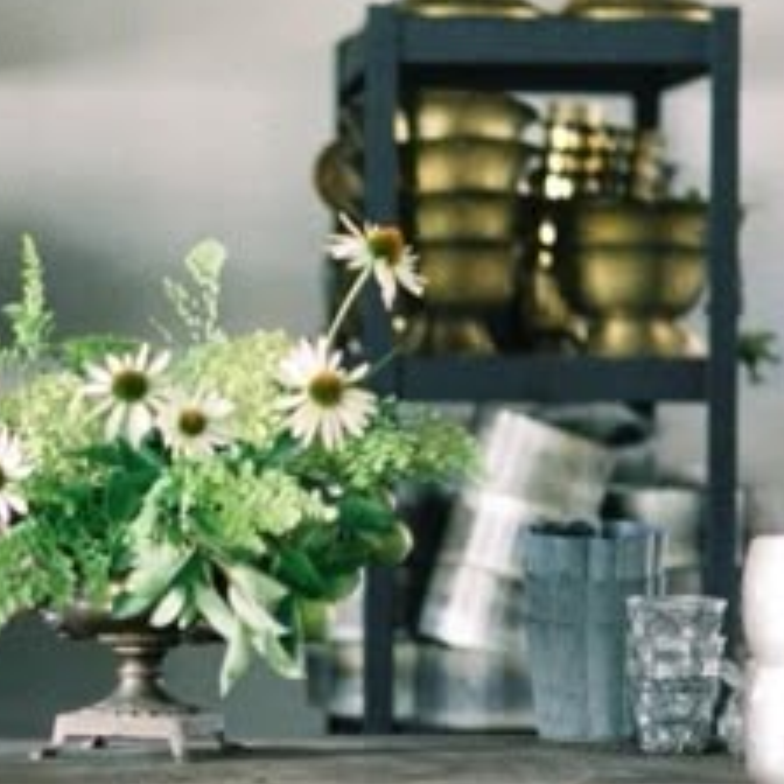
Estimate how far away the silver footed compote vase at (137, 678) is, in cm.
408.6
